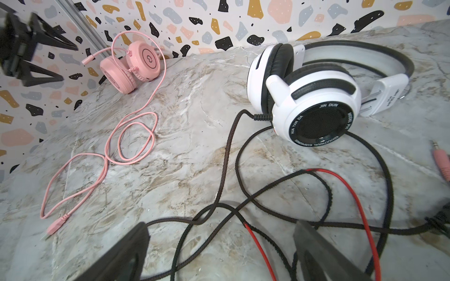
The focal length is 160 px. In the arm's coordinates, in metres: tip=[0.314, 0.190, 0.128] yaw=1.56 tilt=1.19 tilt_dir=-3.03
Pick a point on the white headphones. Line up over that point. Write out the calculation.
White headphones: at (311, 97)
Spot straight below the gripper: (249, 253)
Gap right in the image: about 0.094 m
Gap up in the image: about 0.115 m
Image right, in the arm's axes = (cos(yaw), sin(yaw)) = (cos(1.56), sin(1.56)) = (0.011, 1.000)
Image up, in the arm's axes = (-sin(yaw), cos(yaw)) = (-1.000, 0.011)
Move = gap right * image right + gap up * image up = 0.094 * (0.011, 1.000) + 0.115 * (-1.000, 0.011) = (-0.114, 0.095) m
New position = tip + move = (0.314, 0.190) + (-0.114, 0.095) = (0.200, 0.285) m
Distance to move = sqrt((-0.114)^2 + 0.095^2) = 0.148 m
Lined up before the move (within 0.02 m)? 0.148 >= 0.02, so no
